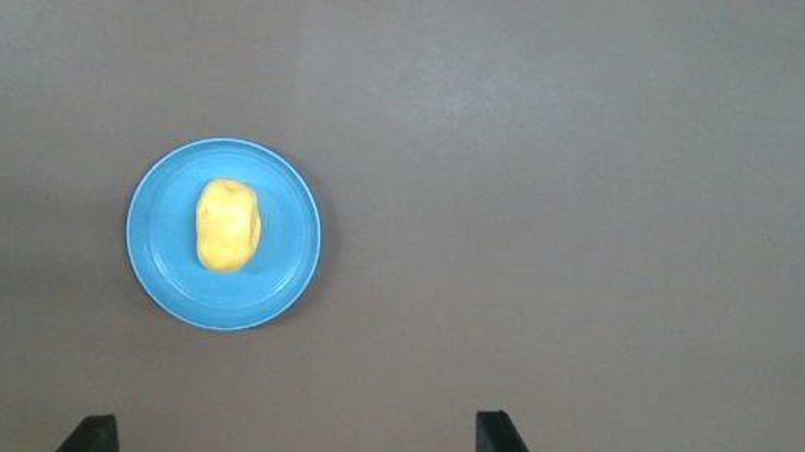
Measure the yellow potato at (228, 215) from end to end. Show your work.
Physical size ≈ 9.2 cm
Edge pixels: (228, 179), (228, 272)
Apparent size = 272 − 179 = 93 px
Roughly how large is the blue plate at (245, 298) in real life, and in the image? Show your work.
Physical size ≈ 19.7 cm
Edge pixels: (127, 233), (320, 233)
Apparent size = 320 − 127 = 193 px
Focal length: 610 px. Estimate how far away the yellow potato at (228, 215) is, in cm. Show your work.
Distance from the camera = focal length × physical size / apparent size = 610 × 9.2 / 93 = 60.3 cm
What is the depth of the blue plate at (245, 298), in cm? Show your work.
Distance from the camera = focal length × physical size / apparent size = 610 × 19.7 / 193 = 62.3 cm
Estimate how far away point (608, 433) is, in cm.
66.8
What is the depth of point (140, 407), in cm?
66.3
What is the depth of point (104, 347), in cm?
65.5
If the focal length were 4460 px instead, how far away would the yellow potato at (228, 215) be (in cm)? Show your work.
Distance from the camera = focal length × physical size / apparent size = 4460 × 9.2 / 93 = 441.2 cm
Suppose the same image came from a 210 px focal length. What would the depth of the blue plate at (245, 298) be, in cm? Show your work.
Distance from the camera = focal length × physical size / apparent size = 210 × 19.7 / 193 = 21.4 cm
